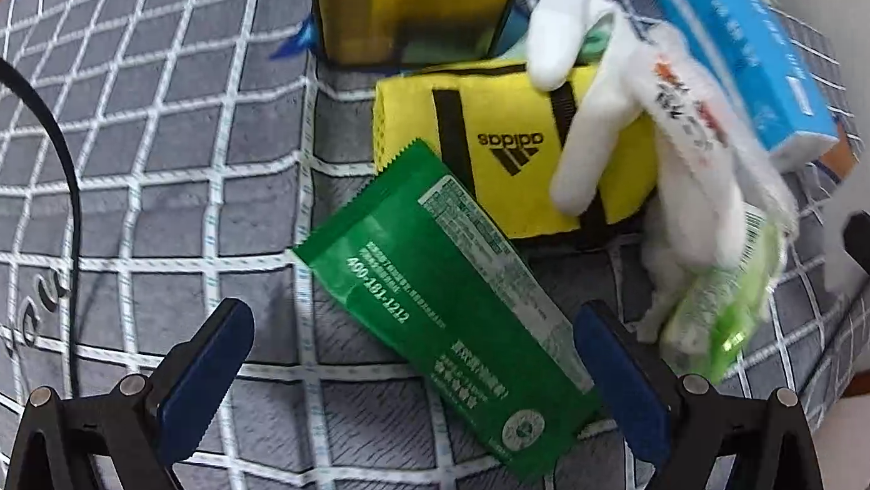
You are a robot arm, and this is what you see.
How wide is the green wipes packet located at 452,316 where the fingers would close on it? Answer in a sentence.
A gripper closing on the green wipes packet located at 452,316 needs an opening of about 5 centimeters.
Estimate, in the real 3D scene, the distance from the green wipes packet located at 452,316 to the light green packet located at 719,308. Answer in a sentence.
distance from the green wipes packet located at 452,316 to the light green packet located at 719,308 is roughly 10 centimeters
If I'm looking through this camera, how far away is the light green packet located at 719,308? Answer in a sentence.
The light green packet located at 719,308 sits 10 centimeters from the camera.
